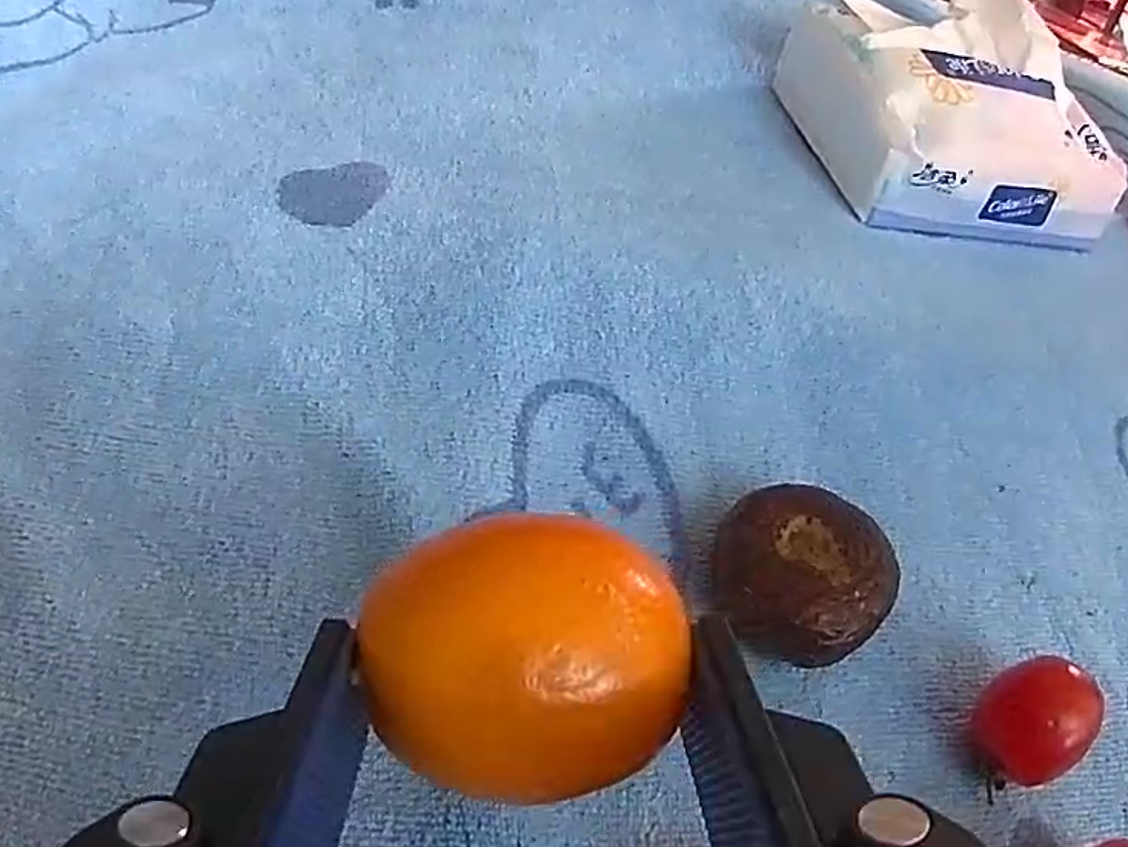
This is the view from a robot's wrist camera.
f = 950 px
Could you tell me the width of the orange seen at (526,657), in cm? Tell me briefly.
Around 3.9 centimetres across.

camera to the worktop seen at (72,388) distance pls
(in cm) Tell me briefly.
19.4 centimetres.

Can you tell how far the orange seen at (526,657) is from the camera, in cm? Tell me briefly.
Roughly 10.3 centimetres from the viewpoint.

